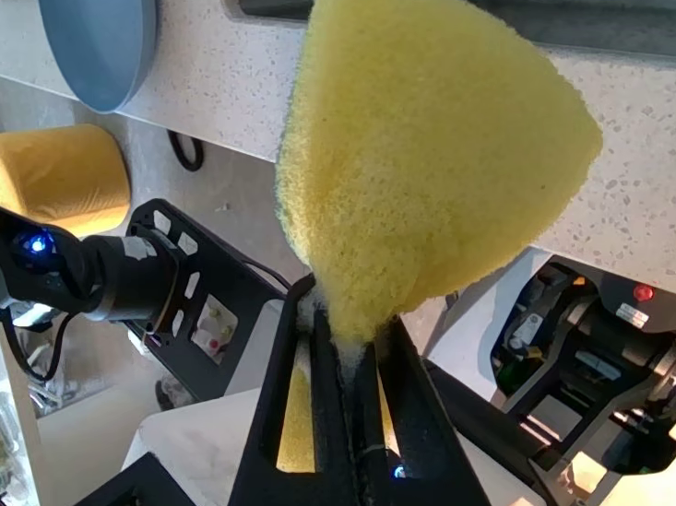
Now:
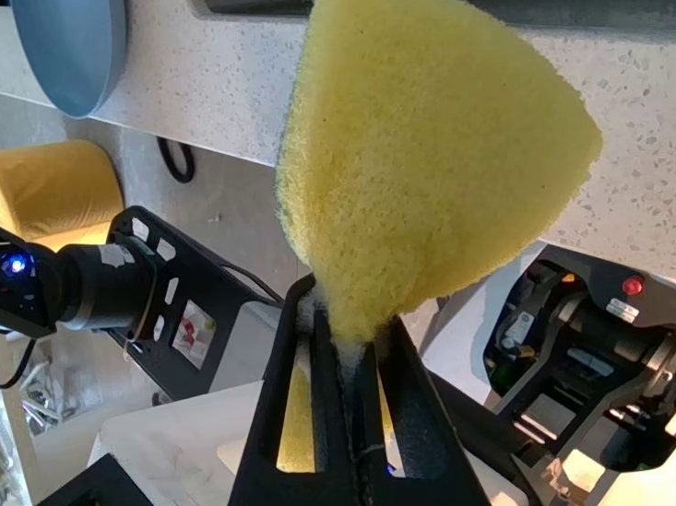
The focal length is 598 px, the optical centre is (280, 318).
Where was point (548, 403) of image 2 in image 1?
[554, 404]
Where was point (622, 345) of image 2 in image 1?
[629, 349]
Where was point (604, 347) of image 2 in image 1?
[611, 351]
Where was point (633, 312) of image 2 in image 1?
[642, 318]
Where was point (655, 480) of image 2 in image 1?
[657, 484]
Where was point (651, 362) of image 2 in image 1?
[658, 367]
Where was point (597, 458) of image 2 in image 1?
[599, 460]
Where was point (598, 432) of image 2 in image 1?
[602, 435]
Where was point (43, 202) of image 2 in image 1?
[51, 186]
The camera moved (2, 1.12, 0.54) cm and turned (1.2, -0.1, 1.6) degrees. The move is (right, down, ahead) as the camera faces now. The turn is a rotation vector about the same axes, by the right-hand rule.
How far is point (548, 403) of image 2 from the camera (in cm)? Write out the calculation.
In image 1: (554, 404)
Lens distortion: small
Without the rotation = (554, 404) rotated by (-1.2, 0.1, -1.6) degrees = (559, 409)
Disparity in x = 559 - 548 = 11 px
Pixels from centre = 559 - 280 = 279 px
Depth = (focal length × move right - pixels from centre × move ahead) / disparity = (598 × 2 - 279 × 0.54) / 11 = (1196 - 150.66) / 11 = 1045.34 / 11 = 95.0 cm
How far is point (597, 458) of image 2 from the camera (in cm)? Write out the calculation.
In image 1: (599, 460)
Lens distortion: small
Without the rotation = (599, 460) rotated by (-1.2, 0.1, -1.6) degrees = (606, 464)
Disparity in x = 606 - 597 = 9 px, too small to triangulate
Depth ≈ 107.2 cm
